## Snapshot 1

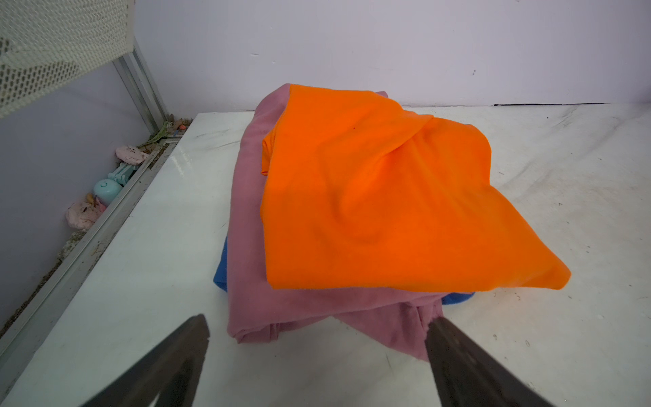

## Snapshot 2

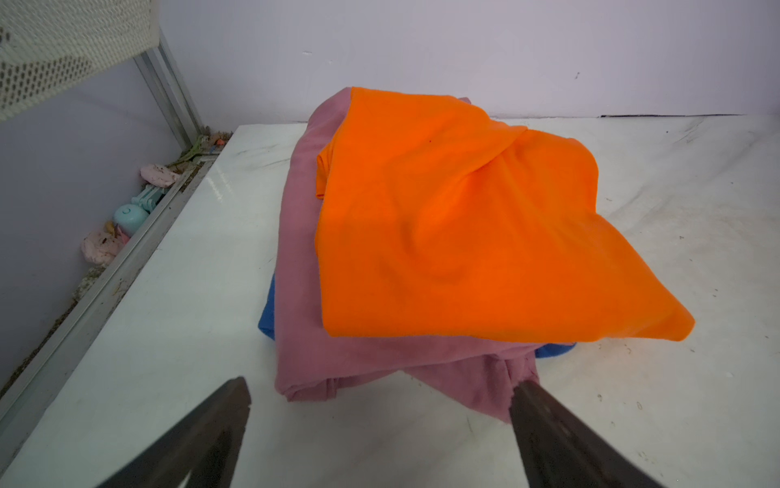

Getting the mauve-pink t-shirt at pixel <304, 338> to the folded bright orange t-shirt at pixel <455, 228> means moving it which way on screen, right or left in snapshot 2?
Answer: Right.
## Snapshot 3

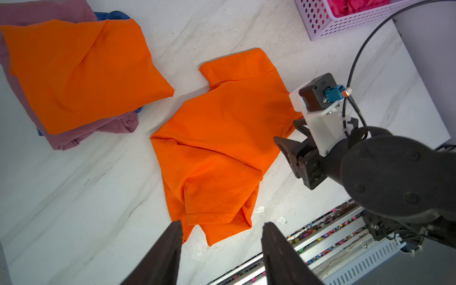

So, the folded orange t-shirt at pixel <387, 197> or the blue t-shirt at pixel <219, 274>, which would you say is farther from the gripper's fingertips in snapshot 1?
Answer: The blue t-shirt.
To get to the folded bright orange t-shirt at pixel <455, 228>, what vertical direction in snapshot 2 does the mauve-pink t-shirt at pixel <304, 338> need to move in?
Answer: Up.
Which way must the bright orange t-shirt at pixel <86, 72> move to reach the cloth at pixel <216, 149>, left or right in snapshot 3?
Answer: Right.
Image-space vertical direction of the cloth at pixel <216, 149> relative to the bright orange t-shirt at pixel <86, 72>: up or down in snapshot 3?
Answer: Down.
